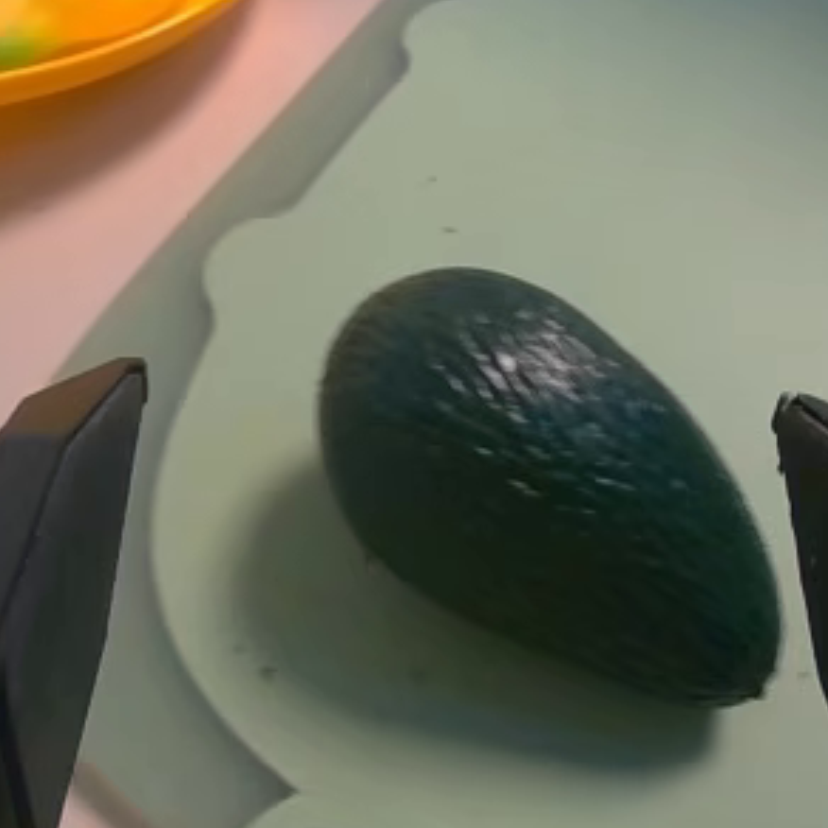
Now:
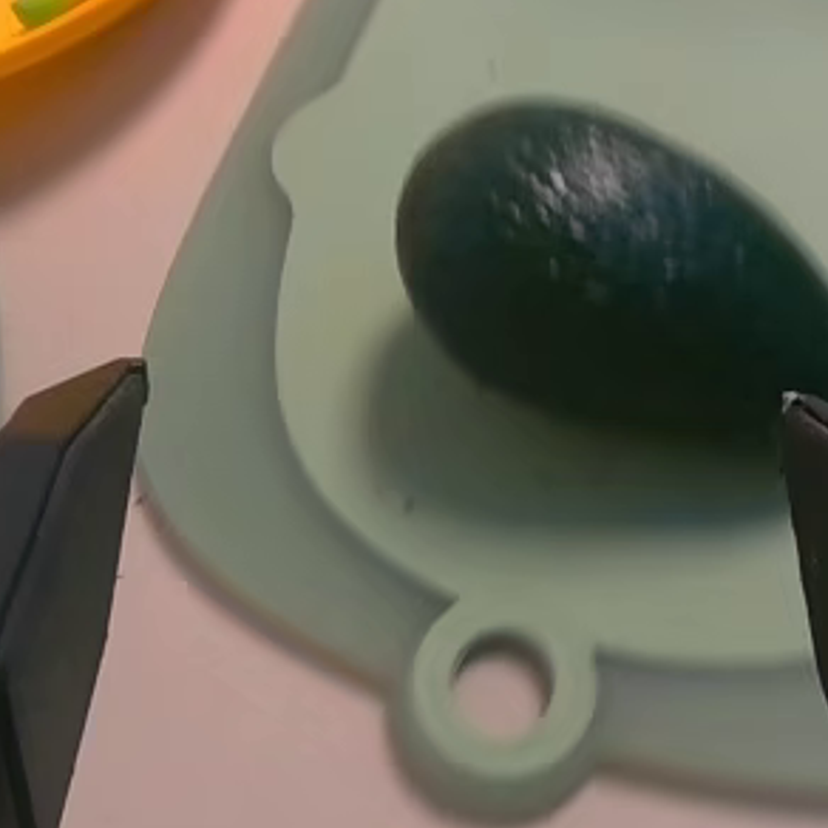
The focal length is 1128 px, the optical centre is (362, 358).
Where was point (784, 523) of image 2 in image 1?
[662, 779]
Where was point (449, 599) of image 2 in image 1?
[287, 789]
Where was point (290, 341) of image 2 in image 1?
[179, 462]
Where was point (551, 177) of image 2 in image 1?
[500, 359]
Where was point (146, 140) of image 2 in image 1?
[78, 215]
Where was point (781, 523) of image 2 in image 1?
[659, 779]
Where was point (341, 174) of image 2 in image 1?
[274, 299]
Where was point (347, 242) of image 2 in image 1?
[263, 371]
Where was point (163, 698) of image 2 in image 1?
out of view
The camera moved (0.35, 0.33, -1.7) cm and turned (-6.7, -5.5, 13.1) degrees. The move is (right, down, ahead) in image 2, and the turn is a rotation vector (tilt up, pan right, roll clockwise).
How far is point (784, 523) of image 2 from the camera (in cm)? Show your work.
In image 1: (662, 779)
Lens distortion: small
Without the rotation = (662, 779) rotated by (6.7, 5.5, -13.1) degrees = (843, 557)
Parallax in x = 843 − 784 = 59 px
Pixels from centre = 843 − 362 = 481 px
Depth = (focal length × move right − pixels from centre × move ahead) ÷ parallax = (1128 × 0.35 − 481 × (-1.7)) ÷ 59 = (394.8 − (-817.7)) ÷ 59 = 1212.5 ÷ 59 = 20.6 cm
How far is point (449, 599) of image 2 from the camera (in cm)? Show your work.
In image 1: (287, 789)
Lens distortion: small
Without the rotation = (287, 789) rotated by (6.7, 5.5, -13.1) degrees = (477, 639)
Parallax in y = 639 − 599 = 40 px
Pixels from centre = 639 − 358 = 281 px
Depth = (focal length × move down − pixels from centre × move ahead) ÷ parallax = (1128 × 0.33 − 281 × (-1.7)) ÷ 40 = (372.24 − (-477.7)) ÷ 40 = 849.94 ÷ 40 = 21.2 cm
